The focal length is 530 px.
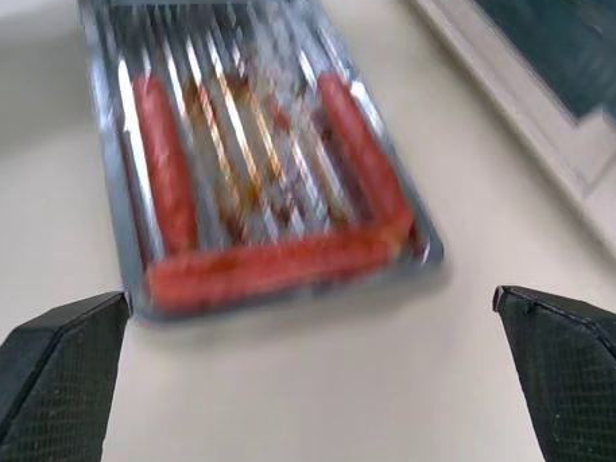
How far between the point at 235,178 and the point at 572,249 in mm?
171

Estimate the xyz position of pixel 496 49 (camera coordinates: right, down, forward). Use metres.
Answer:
(0.100, -0.096, 0.288)

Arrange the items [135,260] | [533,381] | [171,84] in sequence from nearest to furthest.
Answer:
[533,381]
[135,260]
[171,84]

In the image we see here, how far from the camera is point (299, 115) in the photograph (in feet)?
0.923

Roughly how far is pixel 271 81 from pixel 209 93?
3.6 cm

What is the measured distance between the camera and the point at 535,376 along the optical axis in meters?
0.089

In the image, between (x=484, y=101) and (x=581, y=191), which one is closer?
(x=581, y=191)

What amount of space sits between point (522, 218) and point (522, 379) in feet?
0.655

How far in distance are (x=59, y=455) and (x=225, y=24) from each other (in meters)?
0.292

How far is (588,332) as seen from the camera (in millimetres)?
75

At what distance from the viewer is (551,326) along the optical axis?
0.084 meters

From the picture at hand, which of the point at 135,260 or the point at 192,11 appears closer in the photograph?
the point at 135,260

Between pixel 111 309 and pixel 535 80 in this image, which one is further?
pixel 535 80

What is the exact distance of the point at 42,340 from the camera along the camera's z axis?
0.071 m

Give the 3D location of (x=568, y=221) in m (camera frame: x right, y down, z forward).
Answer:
(0.137, -0.005, 0.282)

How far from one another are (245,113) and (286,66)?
0.048 metres

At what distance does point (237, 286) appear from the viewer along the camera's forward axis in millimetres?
195

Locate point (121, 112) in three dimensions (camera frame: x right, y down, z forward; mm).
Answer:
(-90, -57, 258)

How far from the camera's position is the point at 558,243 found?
0.890 ft

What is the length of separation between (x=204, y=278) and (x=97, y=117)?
0.111 m

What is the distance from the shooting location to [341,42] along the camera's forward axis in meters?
0.322

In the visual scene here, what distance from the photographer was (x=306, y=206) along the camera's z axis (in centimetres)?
24.3

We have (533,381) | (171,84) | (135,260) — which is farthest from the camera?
(171,84)
